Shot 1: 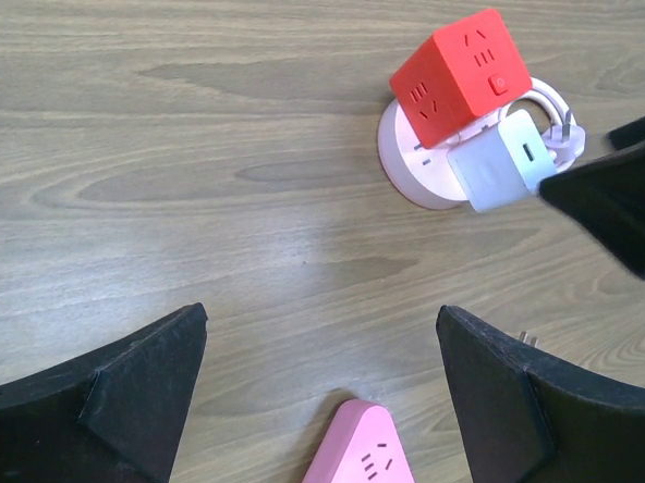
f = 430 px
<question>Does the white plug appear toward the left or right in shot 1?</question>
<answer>right</answer>
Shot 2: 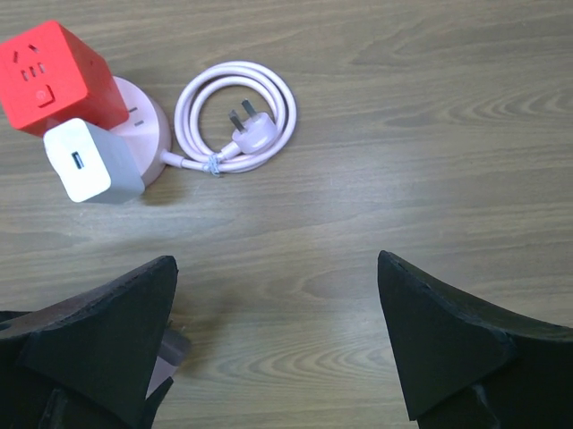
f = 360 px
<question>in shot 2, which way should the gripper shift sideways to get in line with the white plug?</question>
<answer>left</answer>
